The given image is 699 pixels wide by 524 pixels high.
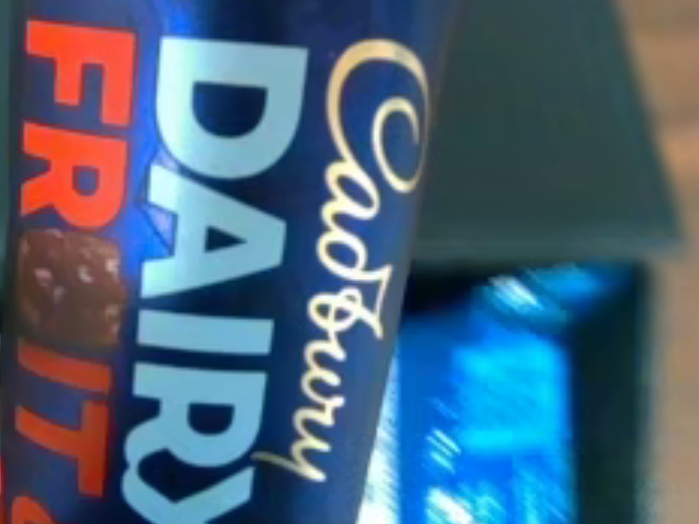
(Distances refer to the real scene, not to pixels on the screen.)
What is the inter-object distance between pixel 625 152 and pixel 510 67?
0.082 feet

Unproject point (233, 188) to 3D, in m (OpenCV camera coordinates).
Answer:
(-0.008, -0.005, 0.068)

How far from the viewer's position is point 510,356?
0.574 feet

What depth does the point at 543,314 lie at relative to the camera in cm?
17.8

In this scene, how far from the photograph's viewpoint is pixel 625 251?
178 mm

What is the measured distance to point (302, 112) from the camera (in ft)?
0.22

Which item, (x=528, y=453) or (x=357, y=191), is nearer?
(x=357, y=191)

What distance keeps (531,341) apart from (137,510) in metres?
0.11

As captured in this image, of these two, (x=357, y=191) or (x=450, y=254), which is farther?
(x=450, y=254)

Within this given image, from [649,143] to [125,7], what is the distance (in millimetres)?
139

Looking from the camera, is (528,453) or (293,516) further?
(528,453)

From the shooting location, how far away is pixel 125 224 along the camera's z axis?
0.224 ft

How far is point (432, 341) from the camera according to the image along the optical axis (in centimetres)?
17.4

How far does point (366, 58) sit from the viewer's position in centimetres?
6.9

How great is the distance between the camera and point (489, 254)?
0.561 ft

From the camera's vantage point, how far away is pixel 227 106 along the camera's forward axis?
6.7 cm

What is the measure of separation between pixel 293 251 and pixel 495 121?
11.7cm

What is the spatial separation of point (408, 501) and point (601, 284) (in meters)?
0.05

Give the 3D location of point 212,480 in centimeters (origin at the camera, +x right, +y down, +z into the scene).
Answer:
(-1.0, 1.7, 7.3)

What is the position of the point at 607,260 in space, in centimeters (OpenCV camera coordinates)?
(4.3, 0.0, 17.9)

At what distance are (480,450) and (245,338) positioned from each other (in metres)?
0.11
